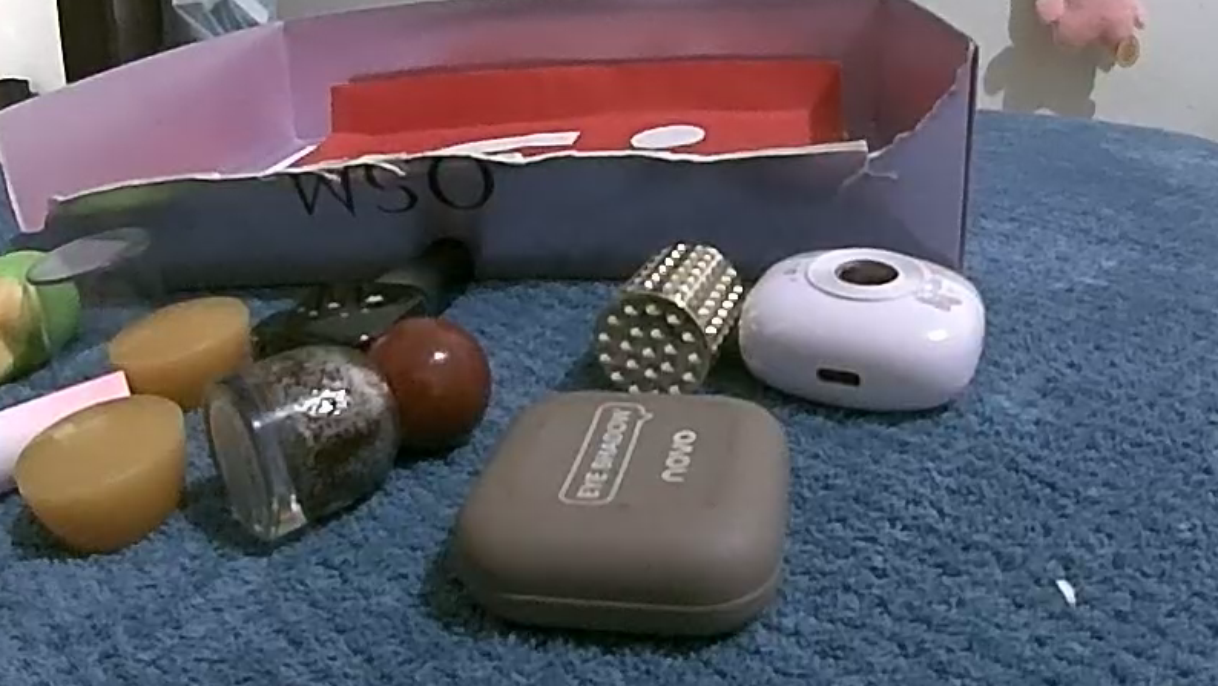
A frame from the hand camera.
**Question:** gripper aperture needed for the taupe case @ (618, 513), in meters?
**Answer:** 0.047

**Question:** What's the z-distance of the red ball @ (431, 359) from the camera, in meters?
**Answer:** 0.168

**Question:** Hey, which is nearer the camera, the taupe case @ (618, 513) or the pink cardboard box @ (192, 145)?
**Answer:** taupe case

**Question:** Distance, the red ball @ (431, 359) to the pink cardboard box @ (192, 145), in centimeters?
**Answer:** 29.4

